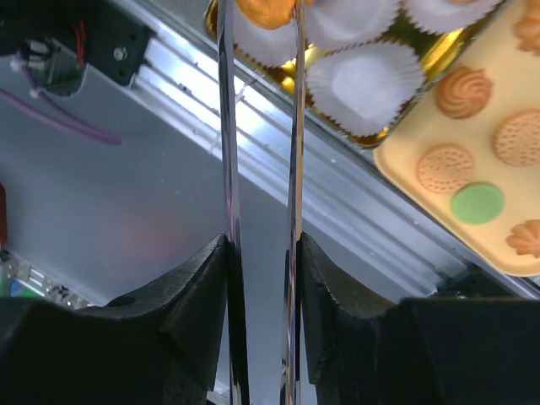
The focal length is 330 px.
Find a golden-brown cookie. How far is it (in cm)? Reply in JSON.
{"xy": [524, 240], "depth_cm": 31.8}
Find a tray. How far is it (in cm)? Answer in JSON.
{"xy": [512, 67], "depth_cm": 25.6}
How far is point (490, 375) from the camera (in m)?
0.029
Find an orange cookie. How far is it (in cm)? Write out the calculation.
Position in the image: (445, 168)
Opposite edges: (416, 168), (472, 168)
Apparent size = 472 - 416 = 56 px
Real size ≈ 4.8 cm
Depth = focal length * real size / apparent size = 330 * 4.8 / 56 = 28.3 cm
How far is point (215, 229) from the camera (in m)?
0.420
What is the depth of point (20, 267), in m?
0.598
